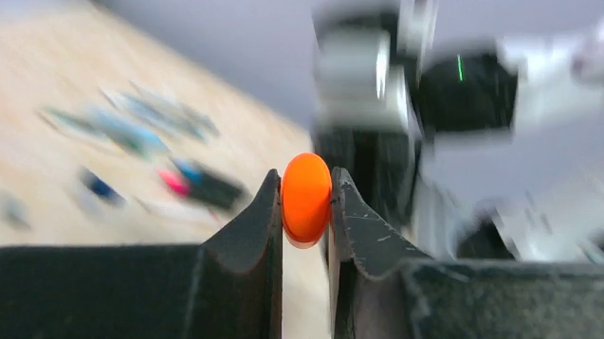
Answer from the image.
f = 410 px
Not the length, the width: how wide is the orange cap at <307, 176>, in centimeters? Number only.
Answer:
1.4
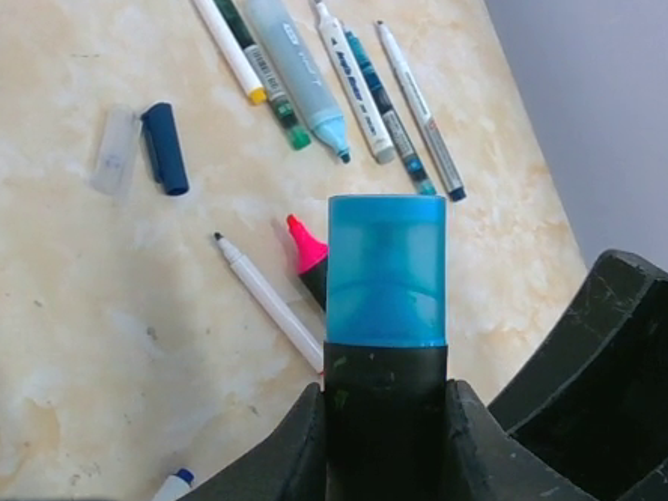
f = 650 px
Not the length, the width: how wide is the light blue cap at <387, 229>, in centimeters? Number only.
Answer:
2.5
